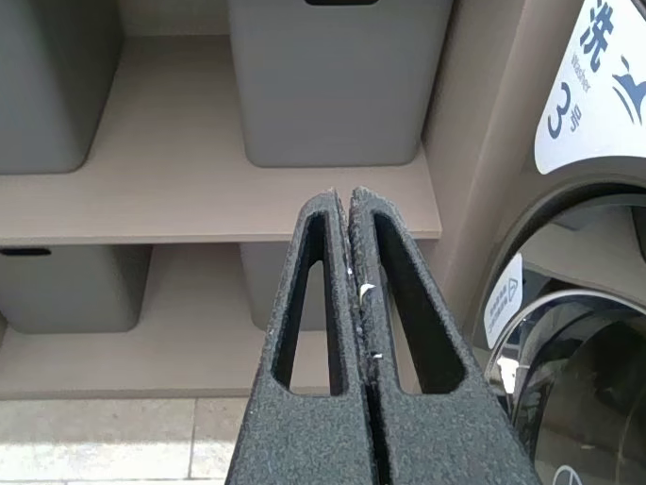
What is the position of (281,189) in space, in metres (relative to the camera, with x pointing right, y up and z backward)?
(-0.055, 0.070, -0.801)

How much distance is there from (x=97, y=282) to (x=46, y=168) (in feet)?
0.811

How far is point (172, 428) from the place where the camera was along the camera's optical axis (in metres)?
1.043

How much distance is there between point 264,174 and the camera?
2.684 feet

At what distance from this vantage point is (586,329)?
423 millimetres

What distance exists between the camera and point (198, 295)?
1169 mm

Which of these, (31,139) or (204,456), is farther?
(204,456)

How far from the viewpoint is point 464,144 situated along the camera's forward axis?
658mm

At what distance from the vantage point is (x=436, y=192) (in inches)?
31.05

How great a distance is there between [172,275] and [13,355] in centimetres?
31.6

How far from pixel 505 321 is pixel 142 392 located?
2.414ft

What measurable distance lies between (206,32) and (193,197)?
1.212 feet

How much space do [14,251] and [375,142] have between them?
1.838 feet

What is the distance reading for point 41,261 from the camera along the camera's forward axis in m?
0.919

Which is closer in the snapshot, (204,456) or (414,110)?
(414,110)

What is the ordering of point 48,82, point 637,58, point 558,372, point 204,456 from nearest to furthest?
point 637,58 → point 558,372 → point 48,82 → point 204,456

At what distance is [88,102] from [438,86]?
45.9 centimetres

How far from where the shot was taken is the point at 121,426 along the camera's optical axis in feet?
3.414

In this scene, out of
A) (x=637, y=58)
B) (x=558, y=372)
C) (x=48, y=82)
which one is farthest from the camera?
(x=48, y=82)

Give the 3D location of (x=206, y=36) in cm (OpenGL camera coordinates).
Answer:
(-19.7, 34.8, -101.5)

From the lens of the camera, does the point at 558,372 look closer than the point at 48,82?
Yes

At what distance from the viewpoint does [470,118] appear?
2.073 ft

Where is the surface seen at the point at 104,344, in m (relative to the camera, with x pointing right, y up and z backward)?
(-0.397, -0.185, -1.095)
